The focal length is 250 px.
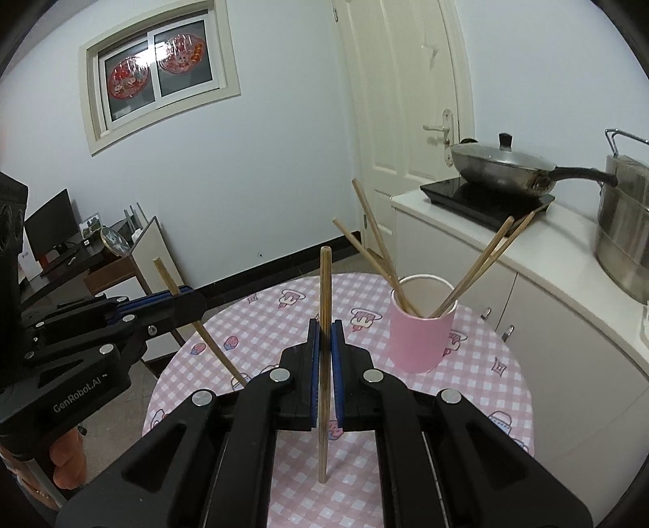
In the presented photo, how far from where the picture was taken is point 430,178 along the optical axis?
1060 millimetres

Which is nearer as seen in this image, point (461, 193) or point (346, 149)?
point (461, 193)

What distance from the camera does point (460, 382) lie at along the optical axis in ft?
0.863

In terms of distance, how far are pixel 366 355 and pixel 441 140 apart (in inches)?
43.14

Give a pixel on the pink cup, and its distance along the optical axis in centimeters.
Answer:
(420, 337), 25.2 centimeters

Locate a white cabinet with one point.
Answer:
(565, 312)

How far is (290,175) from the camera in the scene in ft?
5.004

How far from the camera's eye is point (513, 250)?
369 mm

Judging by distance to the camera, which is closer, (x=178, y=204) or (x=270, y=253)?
(x=178, y=204)

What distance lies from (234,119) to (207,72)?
1.315 feet

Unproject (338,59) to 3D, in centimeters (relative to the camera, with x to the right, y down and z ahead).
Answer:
(10.3, -133.0, 122.1)

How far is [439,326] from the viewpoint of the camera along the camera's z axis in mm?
241

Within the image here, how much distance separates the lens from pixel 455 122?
774 mm

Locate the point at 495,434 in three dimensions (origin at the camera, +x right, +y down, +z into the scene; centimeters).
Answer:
(4.7, 4.6, 4.5)

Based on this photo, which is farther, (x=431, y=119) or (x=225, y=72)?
(x=225, y=72)

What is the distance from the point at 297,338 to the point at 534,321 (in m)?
0.424

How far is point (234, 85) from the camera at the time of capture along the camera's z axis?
1.128 metres

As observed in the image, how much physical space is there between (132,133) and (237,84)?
2.273ft

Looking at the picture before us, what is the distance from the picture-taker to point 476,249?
16.85 inches
